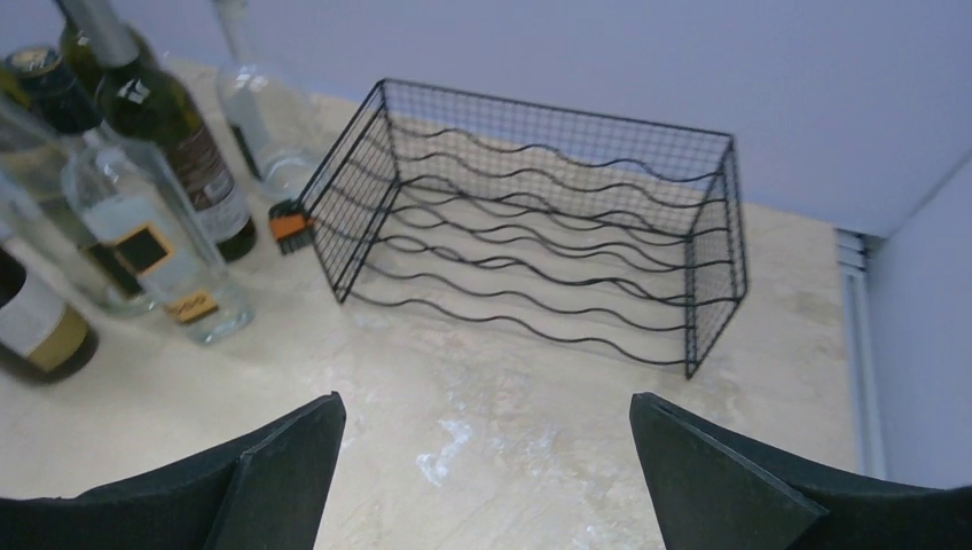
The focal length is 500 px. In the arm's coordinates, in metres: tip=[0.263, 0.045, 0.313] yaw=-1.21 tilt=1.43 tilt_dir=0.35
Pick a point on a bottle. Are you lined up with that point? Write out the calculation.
Bottle: pixel (143, 100)
Where the gripper would land if lowered vertically: below the image
Error right in the image ≈ -0.284 m
Error up in the image ≈ 0.318 m
Image right, in the arm's axes = (cos(yaw), sin(yaw)) = (cos(-1.21), sin(-1.21)) = (0.353, -0.936)
Image up, in the arm's axes = (-sin(yaw), cos(yaw)) = (0.936, 0.353)
Move = error right × image right + error up × image up = -0.284 × (0.353, -0.936) + 0.318 × (0.936, 0.353) = (0.197, 0.378) m
Goal = tip + move = (0.263, 0.045) + (0.197, 0.378) = (0.460, 0.423) m
Length of the move = √(0.197² + 0.378²) = 0.426 m
Lined up (within 0.02 m)? 0.426 ≥ 0.02, so no
